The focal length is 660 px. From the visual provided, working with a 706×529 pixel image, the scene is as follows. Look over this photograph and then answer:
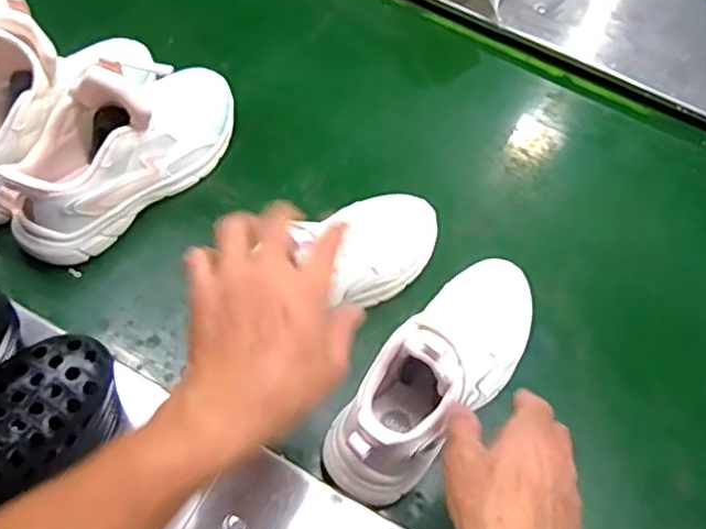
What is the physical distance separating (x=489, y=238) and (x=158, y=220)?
1.090ft

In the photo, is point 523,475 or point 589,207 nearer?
point 523,475

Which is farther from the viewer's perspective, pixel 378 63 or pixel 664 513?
pixel 378 63

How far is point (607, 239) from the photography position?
69.8cm

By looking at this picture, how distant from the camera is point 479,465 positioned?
0.392m

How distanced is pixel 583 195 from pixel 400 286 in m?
0.251

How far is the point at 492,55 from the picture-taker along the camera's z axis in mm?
797

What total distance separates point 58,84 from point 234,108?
0.551 feet

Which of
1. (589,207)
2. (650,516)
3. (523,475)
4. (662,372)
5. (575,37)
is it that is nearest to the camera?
(523,475)

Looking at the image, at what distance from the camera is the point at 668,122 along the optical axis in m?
0.777

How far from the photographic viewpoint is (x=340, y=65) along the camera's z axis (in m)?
0.769

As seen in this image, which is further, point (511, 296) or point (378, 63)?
point (378, 63)

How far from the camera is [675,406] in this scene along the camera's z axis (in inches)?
24.15

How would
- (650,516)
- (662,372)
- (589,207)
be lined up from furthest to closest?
(589,207) → (662,372) → (650,516)

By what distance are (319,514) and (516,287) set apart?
27.6 cm

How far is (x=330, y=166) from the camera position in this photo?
27.19 inches

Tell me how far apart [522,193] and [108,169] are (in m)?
0.418

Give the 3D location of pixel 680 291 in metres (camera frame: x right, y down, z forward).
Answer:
(0.338, 0.028, 0.680)

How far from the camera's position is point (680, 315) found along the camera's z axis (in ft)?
2.172

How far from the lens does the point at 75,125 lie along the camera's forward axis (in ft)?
1.950

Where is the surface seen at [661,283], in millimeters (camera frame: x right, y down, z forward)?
(319, 19, 682)

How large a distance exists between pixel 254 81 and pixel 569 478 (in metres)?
0.531

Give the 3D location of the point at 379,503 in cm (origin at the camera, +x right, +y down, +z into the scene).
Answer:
(2.1, 18.6, 52.1)
